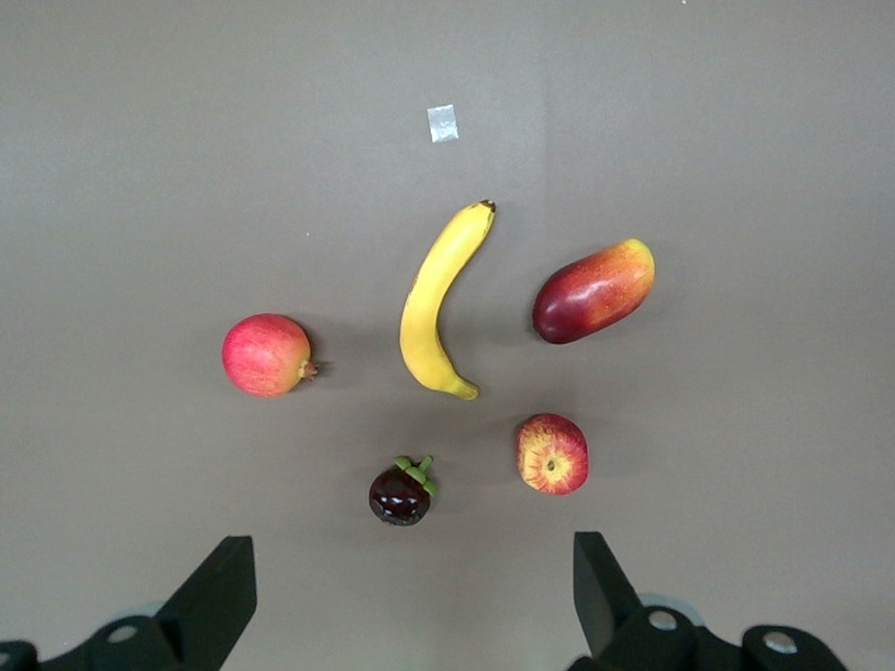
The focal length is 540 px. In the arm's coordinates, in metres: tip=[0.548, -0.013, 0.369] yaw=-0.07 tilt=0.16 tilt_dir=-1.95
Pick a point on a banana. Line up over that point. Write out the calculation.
Banana: pixel (437, 299)
Where the gripper would land: (460, 312)
Offset right in the image ≈ -0.020 m
Offset up in the image ≈ 0.018 m
Image right, in the arm's axes = (cos(yaw), sin(yaw)) = (cos(-0.07), sin(-0.07)) = (0.998, -0.070)
Image up, in the arm's axes = (-sin(yaw), cos(yaw)) = (0.070, 0.998)
Move = offset right × image right + offset up × image up = -0.020 × (0.998, -0.070) + 0.018 × (0.070, 0.998) = (-0.019, 0.019) m
New position = tip + move = (0.548, -0.013) + (-0.019, 0.019) = (0.529, 0.006) m
Length of the move = √((-0.019)² + 0.019²) = 0.027 m
Lined up to begin with (within 0.02 m)? 0.027 ≥ 0.02, so no
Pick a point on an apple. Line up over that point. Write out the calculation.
Apple: pixel (553, 453)
Where the gripper would land: (460, 312)
Offset right in the image ≈ 0.086 m
Offset up in the image ≈ -0.121 m
Image right, in the arm's axes = (cos(yaw), sin(yaw)) = (cos(-0.07), sin(-0.07)) = (0.998, -0.070)
Image up, in the arm's axes = (-sin(yaw), cos(yaw)) = (0.070, 0.998)
Move = offset right × image right + offset up × image up = 0.086 × (0.998, -0.070) + (-0.121) × (0.070, 0.998) = (0.077, -0.127) m
New position = tip + move = (0.548, -0.013) + (0.077, -0.127) = (0.625, -0.140) m
Length of the move = √(0.077² + (-0.127)²) = 0.149 m
Lined up to begin with (within 0.02 m)? 0.149 ≥ 0.02, so no
